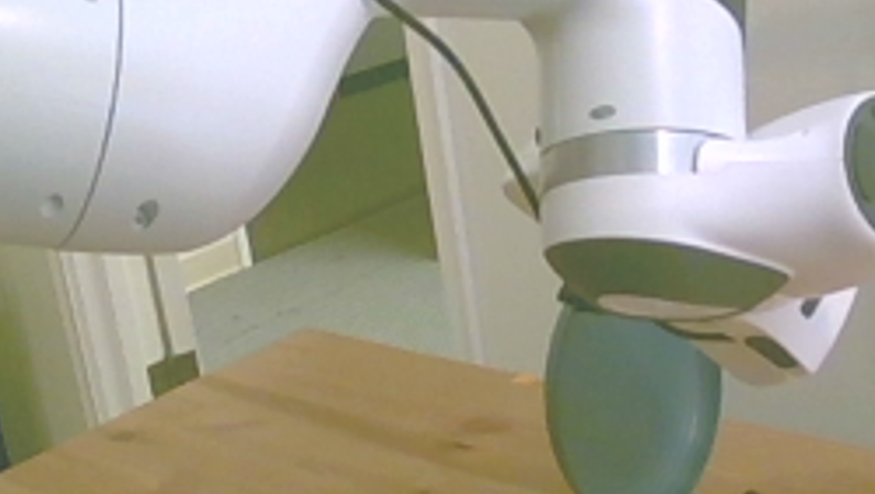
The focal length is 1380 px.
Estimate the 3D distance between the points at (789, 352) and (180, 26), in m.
0.398
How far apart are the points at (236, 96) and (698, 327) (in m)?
0.406
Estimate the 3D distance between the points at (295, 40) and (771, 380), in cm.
41.2
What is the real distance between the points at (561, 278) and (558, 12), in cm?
11.8
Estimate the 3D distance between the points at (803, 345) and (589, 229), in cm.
19.7
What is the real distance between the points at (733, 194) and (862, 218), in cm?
5.4
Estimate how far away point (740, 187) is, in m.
0.582
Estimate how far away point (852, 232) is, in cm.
58.1
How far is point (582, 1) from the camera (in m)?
0.605
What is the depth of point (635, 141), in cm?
58.7
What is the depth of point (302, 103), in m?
0.478
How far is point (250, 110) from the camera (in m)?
0.462
